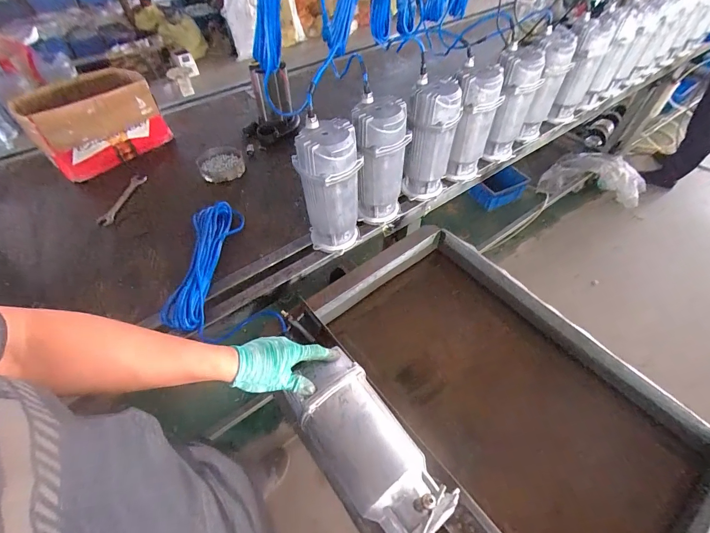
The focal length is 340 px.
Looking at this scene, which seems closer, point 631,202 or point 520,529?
point 520,529

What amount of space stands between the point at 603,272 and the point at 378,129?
180.8cm

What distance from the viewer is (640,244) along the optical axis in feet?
6.643

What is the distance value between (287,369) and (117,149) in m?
1.079

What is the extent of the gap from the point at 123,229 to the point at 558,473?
1.529 meters

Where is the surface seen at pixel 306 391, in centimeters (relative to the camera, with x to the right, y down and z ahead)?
(-7.6, 19.5, 52.4)

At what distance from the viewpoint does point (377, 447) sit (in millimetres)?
482

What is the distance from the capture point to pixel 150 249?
1.234 meters

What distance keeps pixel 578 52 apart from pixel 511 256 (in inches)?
42.96

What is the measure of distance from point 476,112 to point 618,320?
1.526m

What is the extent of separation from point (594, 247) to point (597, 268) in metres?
0.163

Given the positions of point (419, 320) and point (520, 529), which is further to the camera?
point (419, 320)

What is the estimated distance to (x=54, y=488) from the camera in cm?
21.2

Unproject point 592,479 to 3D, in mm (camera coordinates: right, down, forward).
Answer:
(507, 454, 718)

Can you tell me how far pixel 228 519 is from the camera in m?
0.381

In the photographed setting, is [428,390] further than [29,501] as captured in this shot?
Yes

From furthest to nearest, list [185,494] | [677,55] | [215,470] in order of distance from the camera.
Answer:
[677,55]
[215,470]
[185,494]

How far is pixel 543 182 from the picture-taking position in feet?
7.514

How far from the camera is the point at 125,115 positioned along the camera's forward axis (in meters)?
1.125

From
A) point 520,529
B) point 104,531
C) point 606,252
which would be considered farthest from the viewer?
point 606,252

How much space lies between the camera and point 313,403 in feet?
1.697

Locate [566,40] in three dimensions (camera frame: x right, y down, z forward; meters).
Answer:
(0.610, -0.653, 0.974)

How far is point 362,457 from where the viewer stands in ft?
1.603
